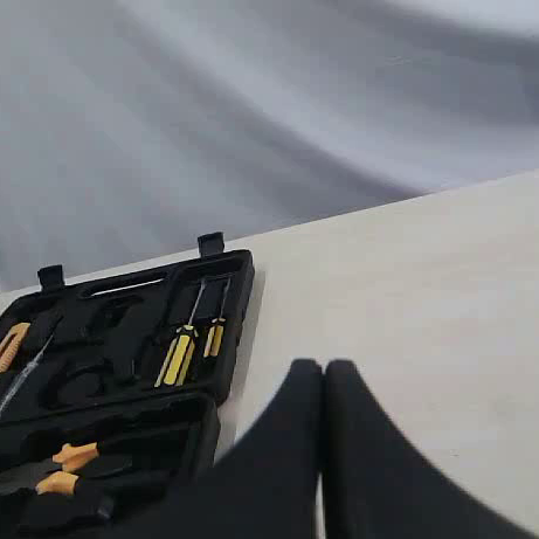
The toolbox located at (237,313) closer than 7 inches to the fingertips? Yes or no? no
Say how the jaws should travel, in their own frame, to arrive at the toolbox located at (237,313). 2.4 inches to the left / 6.1 inches down / 14.5 inches forward
